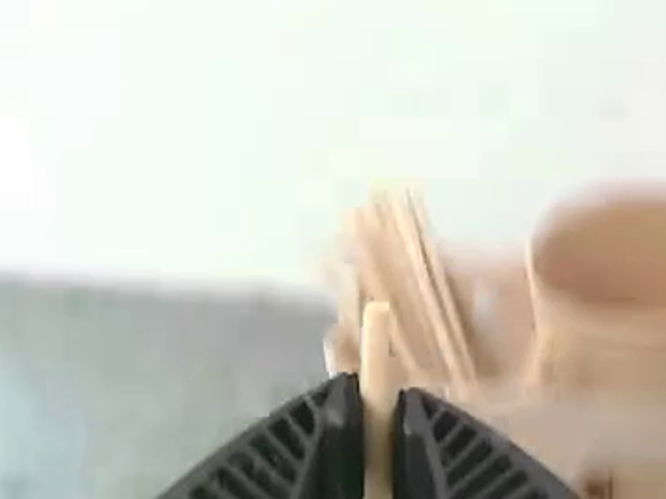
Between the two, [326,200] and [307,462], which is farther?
[326,200]

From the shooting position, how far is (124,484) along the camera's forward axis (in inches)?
19.21

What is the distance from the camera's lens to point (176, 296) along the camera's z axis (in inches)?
25.05

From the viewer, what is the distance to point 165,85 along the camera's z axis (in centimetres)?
56.8

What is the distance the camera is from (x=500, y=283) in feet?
1.074

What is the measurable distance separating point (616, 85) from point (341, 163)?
183 mm

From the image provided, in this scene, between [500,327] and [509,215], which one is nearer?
[500,327]

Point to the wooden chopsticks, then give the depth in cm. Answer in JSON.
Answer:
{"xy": [419, 255], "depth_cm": 31.7}

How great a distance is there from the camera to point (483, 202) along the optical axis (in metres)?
0.521

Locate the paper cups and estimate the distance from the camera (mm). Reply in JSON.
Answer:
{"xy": [653, 275], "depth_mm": 288}

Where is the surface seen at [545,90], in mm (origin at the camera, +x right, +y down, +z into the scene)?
(120, -90, 466)

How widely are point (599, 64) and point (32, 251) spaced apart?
0.476 m

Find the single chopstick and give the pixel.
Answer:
(375,342)

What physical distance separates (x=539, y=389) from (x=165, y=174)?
411 millimetres

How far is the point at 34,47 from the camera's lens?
592 mm

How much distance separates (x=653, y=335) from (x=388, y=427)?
13.5 centimetres

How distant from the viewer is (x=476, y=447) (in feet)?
0.360

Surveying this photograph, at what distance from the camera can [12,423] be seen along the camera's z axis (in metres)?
0.556

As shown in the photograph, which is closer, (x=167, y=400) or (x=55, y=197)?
(x=167, y=400)

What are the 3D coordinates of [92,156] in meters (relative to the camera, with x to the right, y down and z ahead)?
(-0.170, -0.067, 0.628)
